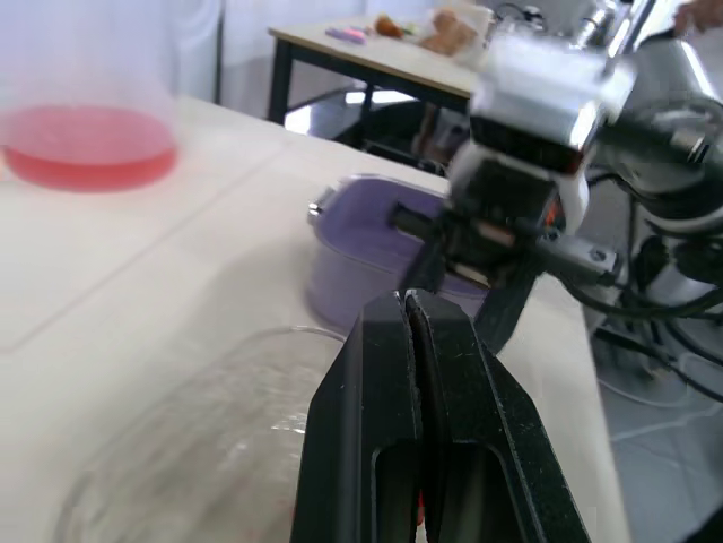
From the camera's viewpoint, the farther of the spot at pixel (x=104, y=312) and the spot at pixel (x=244, y=191) is the spot at pixel (x=244, y=191).
Seen from the camera, of the spot at pixel (x=411, y=377) and the spot at pixel (x=667, y=110) the further one is the spot at pixel (x=667, y=110).
From the lens, the spot at pixel (x=289, y=306) is about 35.1 cm away.
